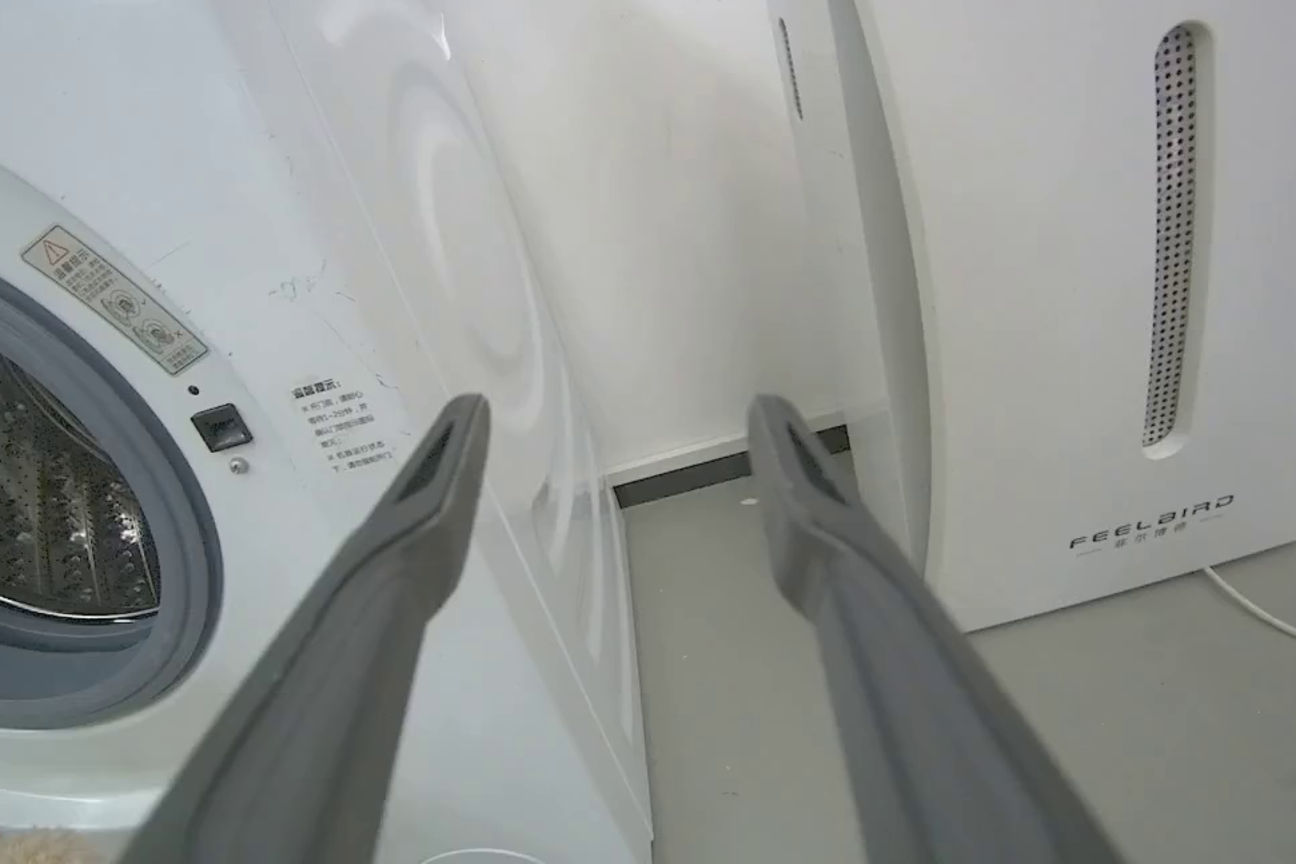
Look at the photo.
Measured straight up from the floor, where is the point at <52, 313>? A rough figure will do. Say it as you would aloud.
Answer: Fifty-six centimetres.
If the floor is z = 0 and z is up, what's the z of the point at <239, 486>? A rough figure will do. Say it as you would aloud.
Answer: Forty-five centimetres.
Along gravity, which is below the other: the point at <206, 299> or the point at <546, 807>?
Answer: The point at <546, 807>.
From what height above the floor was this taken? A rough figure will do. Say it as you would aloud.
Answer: Fifty-nine centimetres.
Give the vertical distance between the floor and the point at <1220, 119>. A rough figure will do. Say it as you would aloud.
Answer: Forty-four centimetres.
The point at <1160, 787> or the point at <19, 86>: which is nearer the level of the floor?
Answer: The point at <1160, 787>.
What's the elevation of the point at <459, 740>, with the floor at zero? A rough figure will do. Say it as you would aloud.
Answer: Twenty-six centimetres.
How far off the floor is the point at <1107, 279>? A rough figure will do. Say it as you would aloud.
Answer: Thirty-five centimetres.
